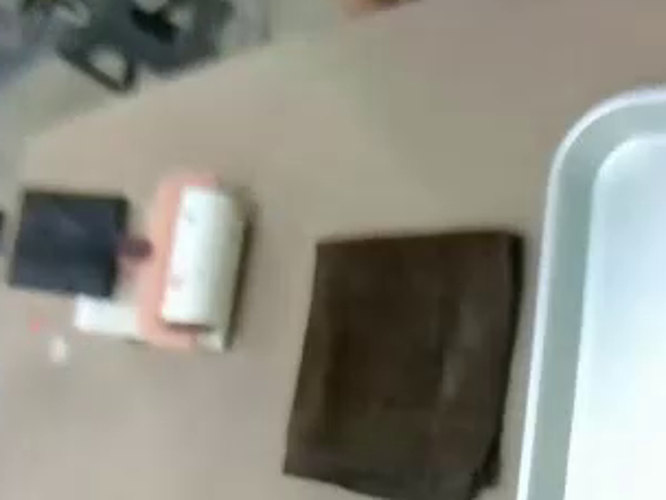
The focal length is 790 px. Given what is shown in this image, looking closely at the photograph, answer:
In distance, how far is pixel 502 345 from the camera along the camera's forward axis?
44.6 cm

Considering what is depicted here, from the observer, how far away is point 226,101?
2.330 ft

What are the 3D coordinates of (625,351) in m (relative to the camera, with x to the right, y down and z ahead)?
(0.154, 0.053, 0.400)

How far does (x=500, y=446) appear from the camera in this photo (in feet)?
1.43

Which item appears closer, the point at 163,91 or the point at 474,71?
the point at 474,71

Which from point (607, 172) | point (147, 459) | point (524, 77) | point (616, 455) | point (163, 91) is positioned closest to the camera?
point (616, 455)

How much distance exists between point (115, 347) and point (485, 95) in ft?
1.37

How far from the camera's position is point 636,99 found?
41.2cm

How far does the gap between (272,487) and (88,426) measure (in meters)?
0.26

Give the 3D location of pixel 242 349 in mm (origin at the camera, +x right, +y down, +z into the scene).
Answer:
(-70, 75, 608)

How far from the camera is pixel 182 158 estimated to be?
73.1 centimetres

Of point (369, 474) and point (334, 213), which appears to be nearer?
point (369, 474)

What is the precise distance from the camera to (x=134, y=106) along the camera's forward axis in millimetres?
822

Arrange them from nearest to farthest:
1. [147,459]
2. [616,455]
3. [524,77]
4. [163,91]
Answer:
1. [616,455]
2. [524,77]
3. [147,459]
4. [163,91]

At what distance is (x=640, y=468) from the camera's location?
37.7 centimetres

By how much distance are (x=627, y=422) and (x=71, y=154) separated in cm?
71.4

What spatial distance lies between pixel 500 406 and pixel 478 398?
0.01m

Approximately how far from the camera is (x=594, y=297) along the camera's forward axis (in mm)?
420

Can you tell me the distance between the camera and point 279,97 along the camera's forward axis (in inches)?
26.00

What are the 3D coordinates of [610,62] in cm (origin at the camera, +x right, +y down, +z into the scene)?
(16.4, -11.7, 45.8)

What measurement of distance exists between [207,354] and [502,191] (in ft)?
0.92

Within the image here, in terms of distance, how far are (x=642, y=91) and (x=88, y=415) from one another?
0.57 metres
